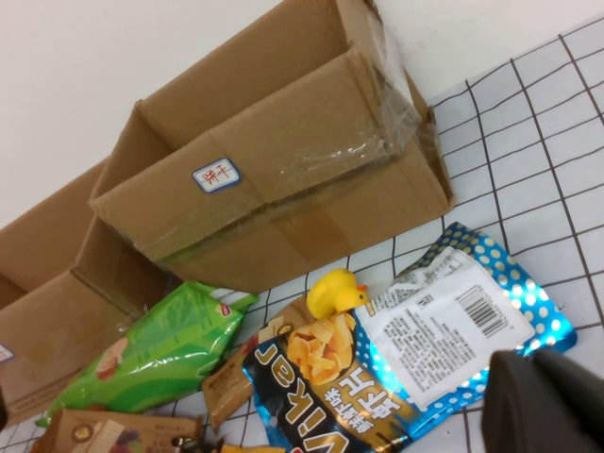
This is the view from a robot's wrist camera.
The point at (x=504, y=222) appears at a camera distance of 18.7 in.
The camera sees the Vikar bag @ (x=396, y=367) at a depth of 15.4 in.
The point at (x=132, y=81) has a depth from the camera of 25.3 in.
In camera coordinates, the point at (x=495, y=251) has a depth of 15.5 in.
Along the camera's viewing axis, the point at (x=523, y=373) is 4.1 in out.
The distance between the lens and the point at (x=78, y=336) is 23.9 in.
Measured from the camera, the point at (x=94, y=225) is 22.8 in away.
